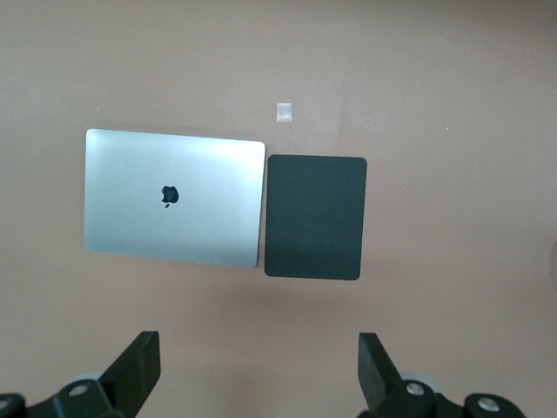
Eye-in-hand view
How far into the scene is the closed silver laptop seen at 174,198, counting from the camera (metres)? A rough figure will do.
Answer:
Depth: 0.57 m.
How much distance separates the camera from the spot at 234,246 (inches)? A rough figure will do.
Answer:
Depth: 22 in.
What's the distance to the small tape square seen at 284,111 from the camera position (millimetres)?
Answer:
Close to 552 mm.
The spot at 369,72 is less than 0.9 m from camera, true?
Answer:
yep
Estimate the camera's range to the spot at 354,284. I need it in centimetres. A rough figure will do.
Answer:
Approximately 58 cm.
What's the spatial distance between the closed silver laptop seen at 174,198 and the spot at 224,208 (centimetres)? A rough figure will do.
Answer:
The distance is about 9 cm.
